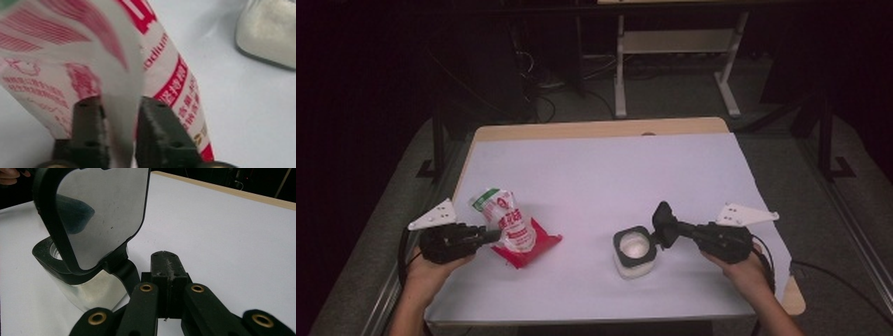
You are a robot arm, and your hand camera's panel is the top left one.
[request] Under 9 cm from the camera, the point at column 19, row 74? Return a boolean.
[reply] False
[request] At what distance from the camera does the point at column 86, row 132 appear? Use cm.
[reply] Roughly 8.3 cm from the viewpoint.
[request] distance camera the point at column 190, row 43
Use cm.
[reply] Roughly 32.9 cm from the viewpoint.
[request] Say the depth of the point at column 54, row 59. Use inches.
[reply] Somewhere near 4.1 in.
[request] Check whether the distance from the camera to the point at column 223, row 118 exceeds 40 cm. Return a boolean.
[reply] False
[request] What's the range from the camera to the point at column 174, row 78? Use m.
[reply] Somewhere near 0.138 m.
